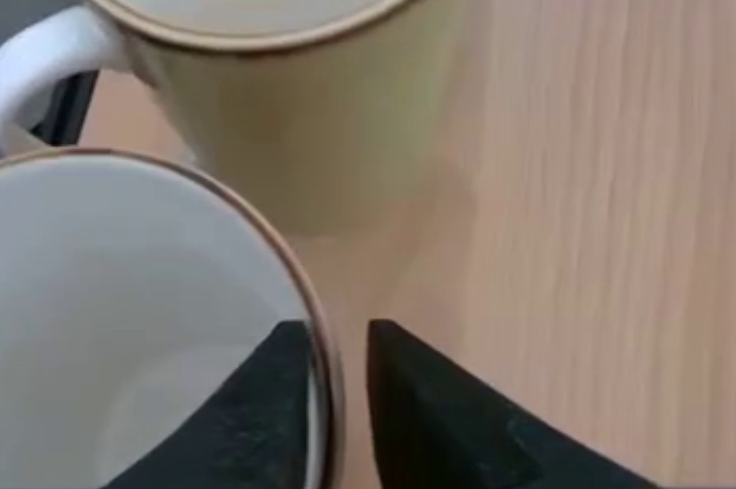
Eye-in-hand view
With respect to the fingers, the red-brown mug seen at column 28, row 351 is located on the left.
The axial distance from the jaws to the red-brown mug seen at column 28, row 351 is 25 millimeters.
